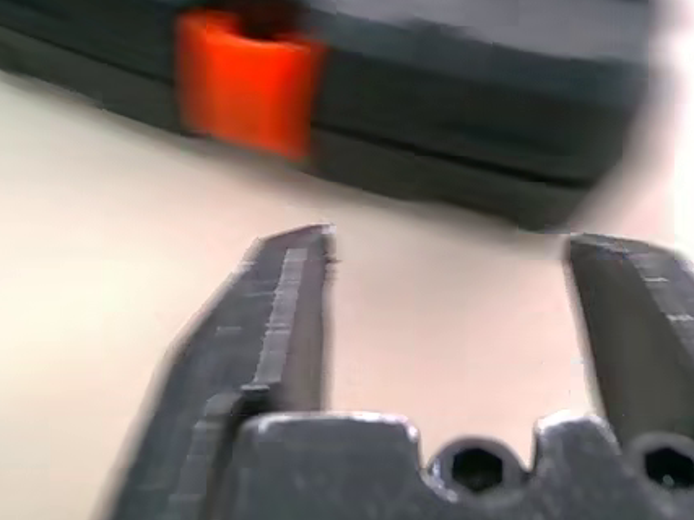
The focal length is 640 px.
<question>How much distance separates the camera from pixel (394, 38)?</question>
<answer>That's 0.154 meters.</answer>
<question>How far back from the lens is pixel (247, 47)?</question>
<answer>Its depth is about 0.158 meters.</answer>
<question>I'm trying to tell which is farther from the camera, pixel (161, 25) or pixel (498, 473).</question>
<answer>Pixel (161, 25) is further away.</answer>
